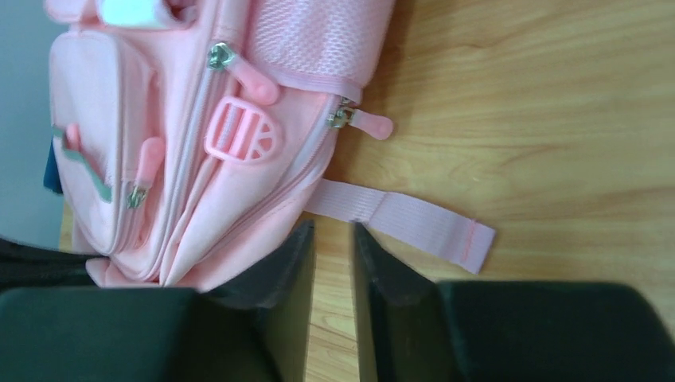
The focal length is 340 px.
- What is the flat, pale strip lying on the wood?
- It is a fabric strap.
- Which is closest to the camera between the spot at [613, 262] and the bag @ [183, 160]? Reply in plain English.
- The spot at [613, 262] is in front.
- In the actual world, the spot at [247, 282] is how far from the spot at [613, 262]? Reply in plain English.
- Somewhere around 15.6 centimeters.
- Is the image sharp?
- No, it's somewhat blurry
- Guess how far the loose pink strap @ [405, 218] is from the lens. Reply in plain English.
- About 20.9 centimeters.
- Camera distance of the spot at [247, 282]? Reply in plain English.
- Its depth is about 8.1 centimeters.
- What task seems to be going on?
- Handling a backpack
